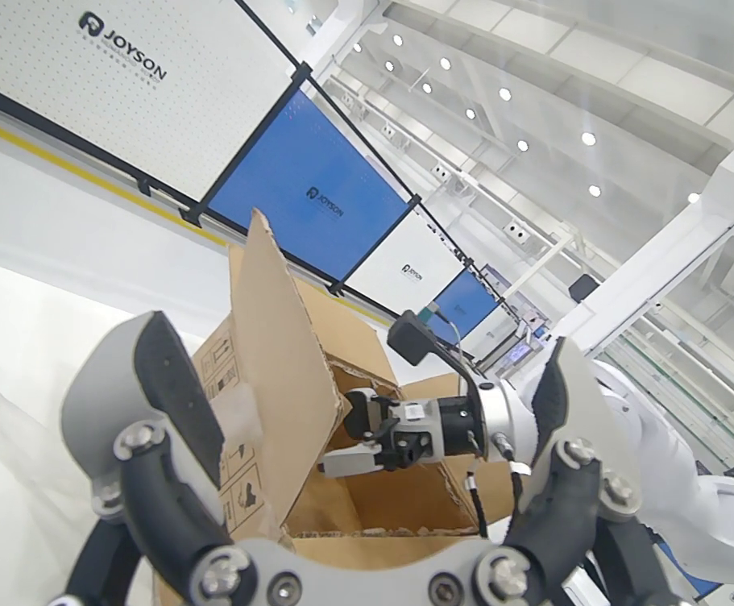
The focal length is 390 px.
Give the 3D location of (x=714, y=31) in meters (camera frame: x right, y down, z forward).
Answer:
(3.674, -2.904, 3.802)

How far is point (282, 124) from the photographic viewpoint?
7.814ft

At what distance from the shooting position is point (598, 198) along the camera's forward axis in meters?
6.23

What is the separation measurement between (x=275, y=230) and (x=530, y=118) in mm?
5186

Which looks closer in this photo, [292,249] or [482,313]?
[292,249]

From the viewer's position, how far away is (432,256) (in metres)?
3.98

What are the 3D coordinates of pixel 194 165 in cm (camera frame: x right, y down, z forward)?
(-102.3, -81.7, 229.0)

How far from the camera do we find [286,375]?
0.24 m

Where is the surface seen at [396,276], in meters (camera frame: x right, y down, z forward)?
(0.301, -0.266, 3.941)

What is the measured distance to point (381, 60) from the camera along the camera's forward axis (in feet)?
24.57

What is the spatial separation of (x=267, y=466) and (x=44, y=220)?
1772 millimetres

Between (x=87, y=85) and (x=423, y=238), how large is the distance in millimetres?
2707

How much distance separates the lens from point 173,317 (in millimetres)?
1629

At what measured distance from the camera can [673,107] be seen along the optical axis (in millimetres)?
4373

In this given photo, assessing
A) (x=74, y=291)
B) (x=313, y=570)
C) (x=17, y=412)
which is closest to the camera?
(x=313, y=570)

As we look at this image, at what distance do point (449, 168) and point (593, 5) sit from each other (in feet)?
9.66

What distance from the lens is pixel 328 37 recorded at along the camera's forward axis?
663.6 centimetres

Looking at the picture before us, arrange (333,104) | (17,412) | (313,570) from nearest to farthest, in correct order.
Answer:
(313,570) → (17,412) → (333,104)

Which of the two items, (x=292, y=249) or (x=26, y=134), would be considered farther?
(x=292, y=249)

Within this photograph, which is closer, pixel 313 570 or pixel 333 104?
pixel 313 570

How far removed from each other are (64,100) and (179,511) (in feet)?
7.99

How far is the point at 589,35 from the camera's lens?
4937 millimetres

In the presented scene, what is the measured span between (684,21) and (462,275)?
144.81 inches
